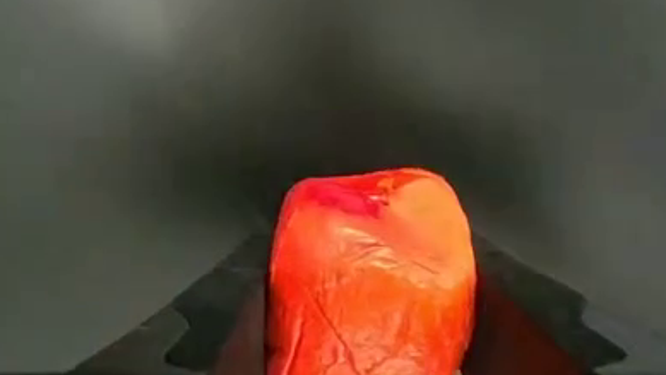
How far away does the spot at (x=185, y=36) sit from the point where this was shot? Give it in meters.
approx. 0.133 m

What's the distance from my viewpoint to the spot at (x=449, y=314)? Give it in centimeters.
approx. 8.7 cm

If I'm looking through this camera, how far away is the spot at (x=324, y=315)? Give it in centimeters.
approx. 8.6 cm

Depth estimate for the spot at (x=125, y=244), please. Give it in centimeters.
approx. 14.4 cm

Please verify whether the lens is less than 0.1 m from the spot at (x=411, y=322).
yes

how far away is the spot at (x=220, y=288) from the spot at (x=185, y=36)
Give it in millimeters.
approx. 76 mm

